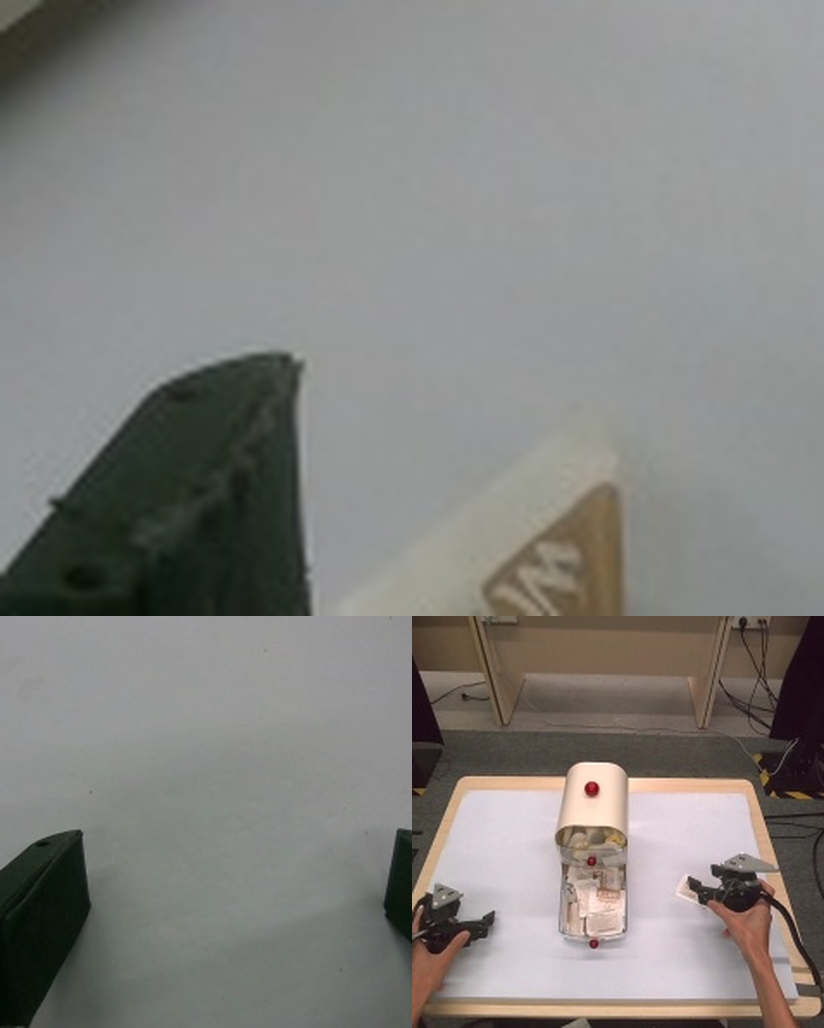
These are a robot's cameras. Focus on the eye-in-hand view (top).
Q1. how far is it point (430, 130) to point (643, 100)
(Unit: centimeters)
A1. 3.6

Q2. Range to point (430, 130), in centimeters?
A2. 22.0

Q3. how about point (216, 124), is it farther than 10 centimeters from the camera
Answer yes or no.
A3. Yes

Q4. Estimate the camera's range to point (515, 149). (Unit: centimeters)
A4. 21.5

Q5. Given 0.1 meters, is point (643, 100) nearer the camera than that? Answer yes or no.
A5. No

